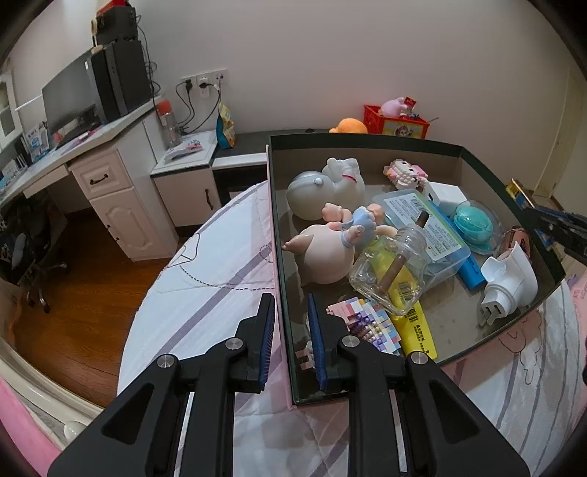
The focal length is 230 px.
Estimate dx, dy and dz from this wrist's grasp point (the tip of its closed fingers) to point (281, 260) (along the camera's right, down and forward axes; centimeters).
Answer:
(-0.3, -2.5, -1.4)

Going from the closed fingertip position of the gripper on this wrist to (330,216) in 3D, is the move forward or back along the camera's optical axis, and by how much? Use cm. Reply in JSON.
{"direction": "forward", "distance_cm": 2.3}

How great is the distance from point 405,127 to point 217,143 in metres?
0.960

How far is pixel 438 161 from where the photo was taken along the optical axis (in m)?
0.245

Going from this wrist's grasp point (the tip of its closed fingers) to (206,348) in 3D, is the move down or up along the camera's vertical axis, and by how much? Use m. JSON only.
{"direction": "down", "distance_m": 0.037}

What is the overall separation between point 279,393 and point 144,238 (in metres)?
1.086

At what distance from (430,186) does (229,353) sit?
25.1 centimetres

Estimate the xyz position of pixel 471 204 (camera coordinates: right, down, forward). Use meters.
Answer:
(0.199, -0.039, 0.183)

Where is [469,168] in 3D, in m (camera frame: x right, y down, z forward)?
(0.254, -0.102, 0.228)

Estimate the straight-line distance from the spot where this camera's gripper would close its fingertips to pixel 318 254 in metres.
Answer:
0.033

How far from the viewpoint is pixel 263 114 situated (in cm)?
107.3

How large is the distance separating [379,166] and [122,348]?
3.845 feet

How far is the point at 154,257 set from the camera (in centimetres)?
105.9

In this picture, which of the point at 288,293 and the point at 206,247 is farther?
the point at 206,247

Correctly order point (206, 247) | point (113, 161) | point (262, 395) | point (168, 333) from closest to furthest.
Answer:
point (262, 395) < point (168, 333) < point (206, 247) < point (113, 161)

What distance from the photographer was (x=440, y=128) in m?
1.141

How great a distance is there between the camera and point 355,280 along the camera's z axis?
0.445 feet

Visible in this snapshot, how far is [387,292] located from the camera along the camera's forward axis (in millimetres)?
129

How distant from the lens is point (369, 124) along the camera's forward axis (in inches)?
41.32

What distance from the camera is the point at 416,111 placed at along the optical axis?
1.067 m

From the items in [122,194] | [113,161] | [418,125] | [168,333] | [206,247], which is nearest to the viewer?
[168,333]

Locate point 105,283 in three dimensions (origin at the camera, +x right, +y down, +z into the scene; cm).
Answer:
(-104.9, 24.1, 97.8)

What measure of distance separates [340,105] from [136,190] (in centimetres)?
109.5

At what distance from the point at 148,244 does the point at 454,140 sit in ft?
6.779

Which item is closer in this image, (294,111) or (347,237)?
(347,237)

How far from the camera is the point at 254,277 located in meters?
0.173
